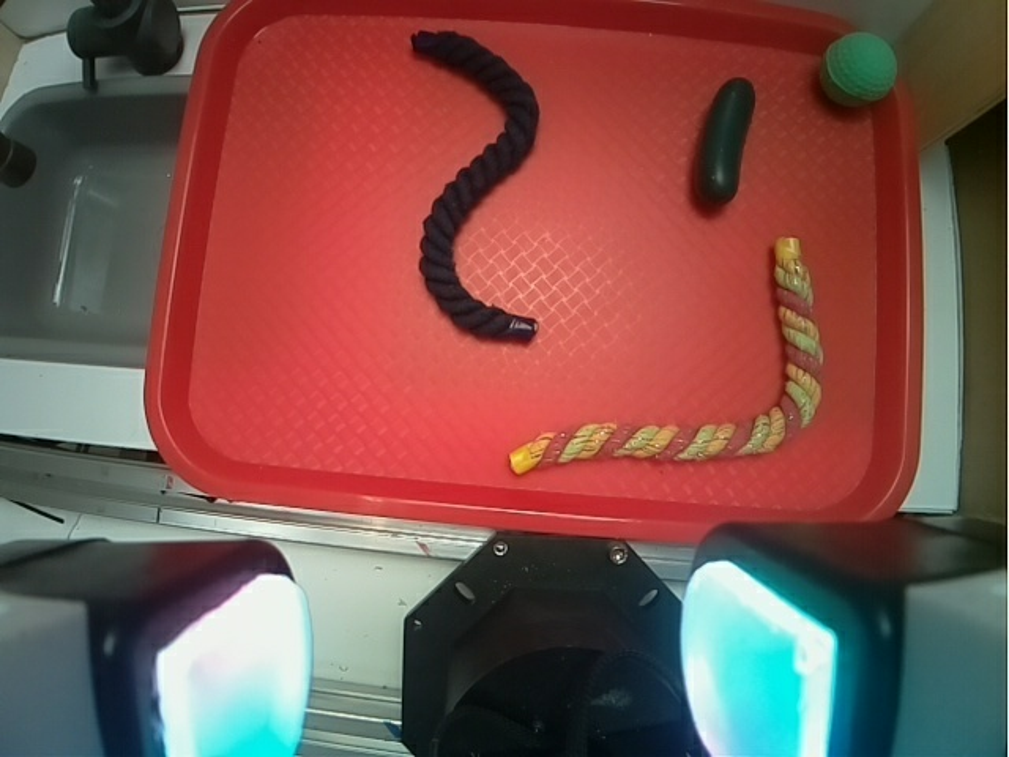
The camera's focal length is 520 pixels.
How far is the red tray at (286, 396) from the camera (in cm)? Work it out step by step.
Actual span ≈ 41.0 cm
Opposite edges: (161, 271), (919, 271)
Apparent span = 919 - 161 = 758 px
Depth = focal length · actual span / apparent span = 520 · 41.0 / 758 = 28.1 cm
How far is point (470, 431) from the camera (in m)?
0.275
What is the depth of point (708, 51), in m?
0.286
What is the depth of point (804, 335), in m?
0.261
